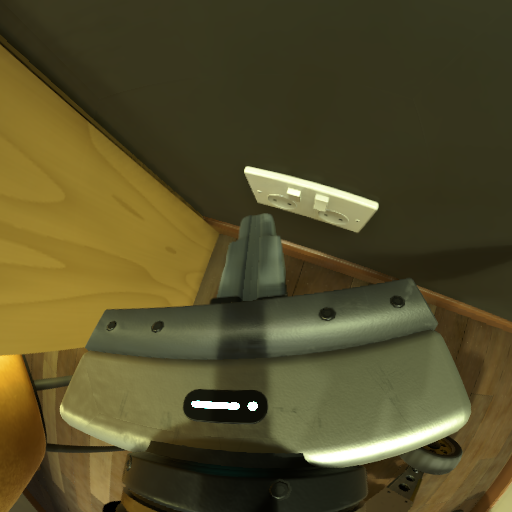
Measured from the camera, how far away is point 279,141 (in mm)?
177

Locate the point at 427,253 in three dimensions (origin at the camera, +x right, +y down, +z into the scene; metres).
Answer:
(0.241, -0.004, 0.265)

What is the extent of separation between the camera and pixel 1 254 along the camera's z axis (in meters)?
0.135

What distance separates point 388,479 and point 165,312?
0.925 meters

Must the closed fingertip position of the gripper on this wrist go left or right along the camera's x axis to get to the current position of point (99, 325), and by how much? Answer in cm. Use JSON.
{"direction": "left", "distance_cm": 6.0}

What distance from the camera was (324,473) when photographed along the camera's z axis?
2.7cm

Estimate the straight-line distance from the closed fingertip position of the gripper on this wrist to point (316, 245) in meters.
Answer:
0.338

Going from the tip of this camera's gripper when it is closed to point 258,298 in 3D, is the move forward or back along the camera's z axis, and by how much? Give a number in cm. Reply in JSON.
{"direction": "back", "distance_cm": 6.8}

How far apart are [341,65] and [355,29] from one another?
0.024 metres

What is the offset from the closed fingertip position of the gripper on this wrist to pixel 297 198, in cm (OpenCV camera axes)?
(4.3, -4.4, 9.2)

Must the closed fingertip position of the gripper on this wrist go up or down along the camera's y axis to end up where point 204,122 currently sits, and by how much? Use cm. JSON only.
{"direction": "up", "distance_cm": 10.0}

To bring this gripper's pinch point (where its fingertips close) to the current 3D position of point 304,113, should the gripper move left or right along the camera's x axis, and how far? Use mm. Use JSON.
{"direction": "right", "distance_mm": 30}

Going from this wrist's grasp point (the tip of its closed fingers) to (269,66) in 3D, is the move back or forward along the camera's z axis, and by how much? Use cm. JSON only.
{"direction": "back", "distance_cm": 5.0}

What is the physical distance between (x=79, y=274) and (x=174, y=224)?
0.224m

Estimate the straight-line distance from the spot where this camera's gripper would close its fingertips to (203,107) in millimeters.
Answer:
111

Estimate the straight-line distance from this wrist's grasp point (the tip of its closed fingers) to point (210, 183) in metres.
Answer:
0.213

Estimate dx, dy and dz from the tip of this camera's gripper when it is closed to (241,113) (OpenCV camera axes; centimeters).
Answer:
(-1.3, -9.1, 0.3)

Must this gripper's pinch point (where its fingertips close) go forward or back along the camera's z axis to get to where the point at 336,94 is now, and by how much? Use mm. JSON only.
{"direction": "back", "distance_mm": 45}

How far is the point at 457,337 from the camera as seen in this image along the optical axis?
480mm

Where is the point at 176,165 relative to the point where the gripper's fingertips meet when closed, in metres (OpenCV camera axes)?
(-0.115, -0.110, 0.149)
